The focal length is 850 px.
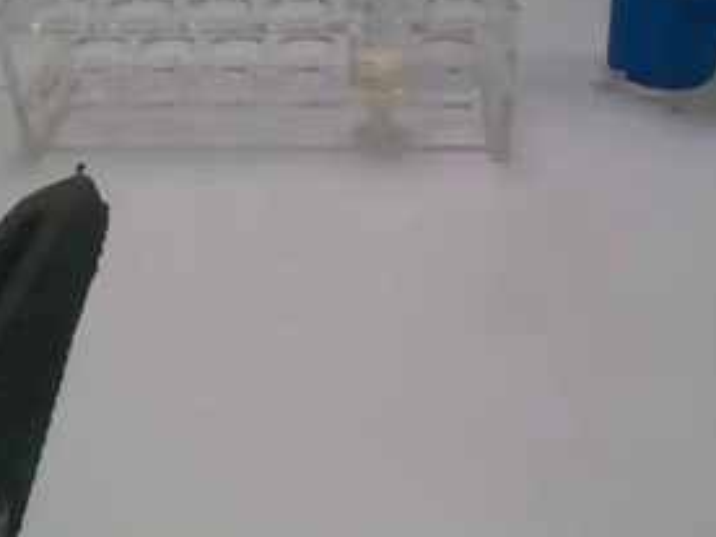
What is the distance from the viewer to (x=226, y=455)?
28.0cm

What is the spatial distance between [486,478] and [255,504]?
74 millimetres

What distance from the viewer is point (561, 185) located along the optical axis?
1.296 feet

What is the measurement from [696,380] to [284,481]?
15.2 centimetres

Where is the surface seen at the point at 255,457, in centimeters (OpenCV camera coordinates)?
(-3.4, 6.2, 27.9)

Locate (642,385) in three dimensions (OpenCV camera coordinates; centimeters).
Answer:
(10.2, 4.2, 30.2)

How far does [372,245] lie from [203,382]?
0.099 metres

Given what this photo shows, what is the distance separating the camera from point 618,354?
0.313 m

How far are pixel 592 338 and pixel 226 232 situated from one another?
0.160m

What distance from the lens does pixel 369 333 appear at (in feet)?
1.055

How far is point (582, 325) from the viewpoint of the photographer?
1.067ft

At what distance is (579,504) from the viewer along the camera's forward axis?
265 millimetres

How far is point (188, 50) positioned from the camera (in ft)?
1.283

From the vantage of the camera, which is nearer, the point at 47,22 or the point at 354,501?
the point at 354,501

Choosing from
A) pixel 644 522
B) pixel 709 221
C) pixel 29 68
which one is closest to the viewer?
pixel 644 522

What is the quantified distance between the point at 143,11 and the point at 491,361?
0.238 meters

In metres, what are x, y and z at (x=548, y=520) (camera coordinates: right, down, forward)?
(0.059, 0.077, 0.261)

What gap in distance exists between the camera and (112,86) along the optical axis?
41.8cm

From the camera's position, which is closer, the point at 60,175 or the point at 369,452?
the point at 369,452

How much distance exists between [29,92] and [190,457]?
0.220m

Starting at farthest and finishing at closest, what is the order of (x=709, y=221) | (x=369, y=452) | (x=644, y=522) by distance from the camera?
(x=709, y=221), (x=369, y=452), (x=644, y=522)

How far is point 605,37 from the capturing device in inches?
20.33
